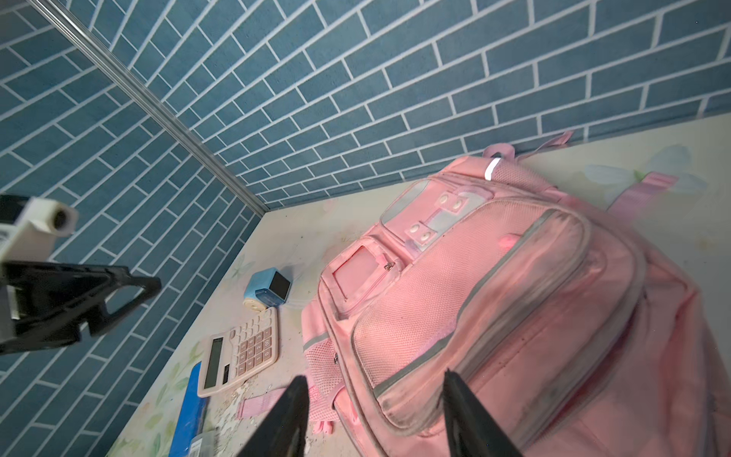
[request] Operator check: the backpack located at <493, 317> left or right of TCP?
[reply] right
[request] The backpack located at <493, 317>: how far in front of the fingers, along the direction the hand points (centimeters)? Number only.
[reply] 8.5
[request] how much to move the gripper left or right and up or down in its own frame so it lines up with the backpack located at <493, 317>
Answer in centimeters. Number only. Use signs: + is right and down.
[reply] 9.2, 4.8
